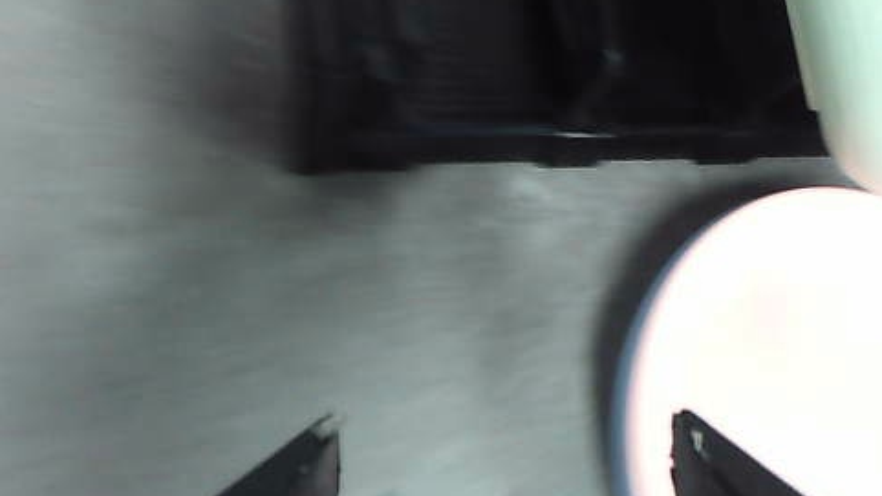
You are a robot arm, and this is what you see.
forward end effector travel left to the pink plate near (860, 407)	0.187 m
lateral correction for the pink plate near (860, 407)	right
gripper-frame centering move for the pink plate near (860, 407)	0.141 m to the right; 0.110 m down
